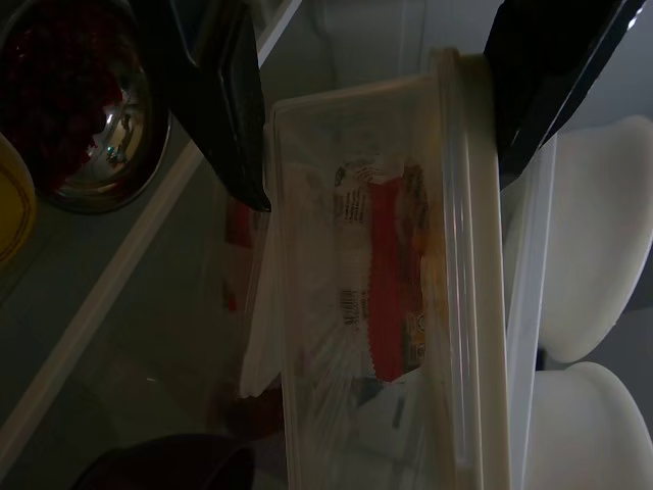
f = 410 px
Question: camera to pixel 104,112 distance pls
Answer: ~36.1 cm.

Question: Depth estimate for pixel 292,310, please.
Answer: ~12.4 cm.

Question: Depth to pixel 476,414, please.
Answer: ~8.7 cm.

